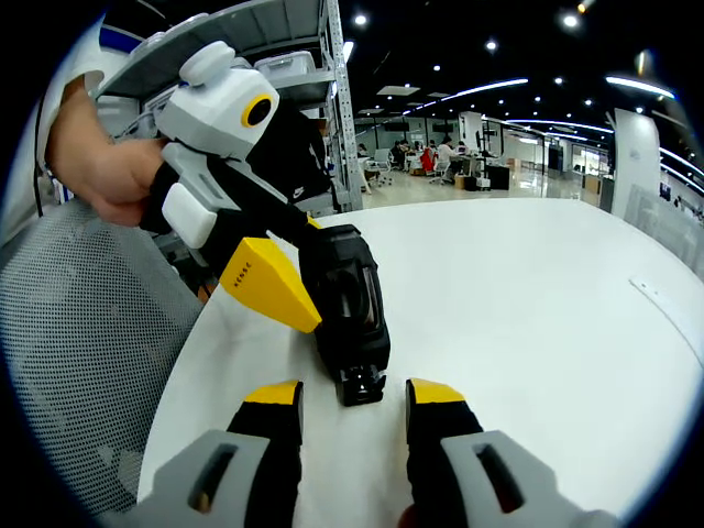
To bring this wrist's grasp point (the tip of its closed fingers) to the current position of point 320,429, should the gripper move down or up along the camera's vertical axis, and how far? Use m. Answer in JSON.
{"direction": "down", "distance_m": 0.030}

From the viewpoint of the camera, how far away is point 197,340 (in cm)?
18.6

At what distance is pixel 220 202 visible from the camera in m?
0.089

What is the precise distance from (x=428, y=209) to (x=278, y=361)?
421 millimetres

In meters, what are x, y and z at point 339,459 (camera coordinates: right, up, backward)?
(-0.009, -0.100, -0.095)

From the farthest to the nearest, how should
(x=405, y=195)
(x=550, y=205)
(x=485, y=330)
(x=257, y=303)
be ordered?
(x=405, y=195) > (x=550, y=205) > (x=485, y=330) > (x=257, y=303)

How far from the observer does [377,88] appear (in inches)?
164.62

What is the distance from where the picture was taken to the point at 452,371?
137 millimetres

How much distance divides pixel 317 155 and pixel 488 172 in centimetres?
386.7

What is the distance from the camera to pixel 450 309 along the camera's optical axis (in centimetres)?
19.1

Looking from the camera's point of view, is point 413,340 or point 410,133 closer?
point 413,340

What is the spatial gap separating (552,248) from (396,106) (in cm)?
630.3

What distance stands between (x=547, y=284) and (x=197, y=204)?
0.305 m

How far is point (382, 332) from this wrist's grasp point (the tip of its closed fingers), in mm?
30

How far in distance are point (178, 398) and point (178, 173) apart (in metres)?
0.164

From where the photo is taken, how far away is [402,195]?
3.615m

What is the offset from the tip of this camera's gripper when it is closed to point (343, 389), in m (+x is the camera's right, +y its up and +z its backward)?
(-0.011, -0.006, 0.003)

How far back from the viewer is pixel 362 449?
0.326ft

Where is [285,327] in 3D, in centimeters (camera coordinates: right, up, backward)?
(-6.3, -4.9, -19.7)

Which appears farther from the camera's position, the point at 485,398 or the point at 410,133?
the point at 410,133

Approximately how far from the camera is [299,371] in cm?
15.3

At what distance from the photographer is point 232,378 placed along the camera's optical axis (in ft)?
0.482

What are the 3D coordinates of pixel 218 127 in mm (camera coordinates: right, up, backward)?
(-82, 86, -100)

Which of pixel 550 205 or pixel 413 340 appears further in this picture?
pixel 550 205

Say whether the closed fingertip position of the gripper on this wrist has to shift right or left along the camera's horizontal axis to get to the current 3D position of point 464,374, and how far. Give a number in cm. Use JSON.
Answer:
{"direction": "right", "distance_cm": 6.8}

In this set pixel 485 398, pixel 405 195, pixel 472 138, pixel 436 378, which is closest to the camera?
pixel 485 398

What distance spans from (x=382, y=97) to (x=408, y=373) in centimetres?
642.7
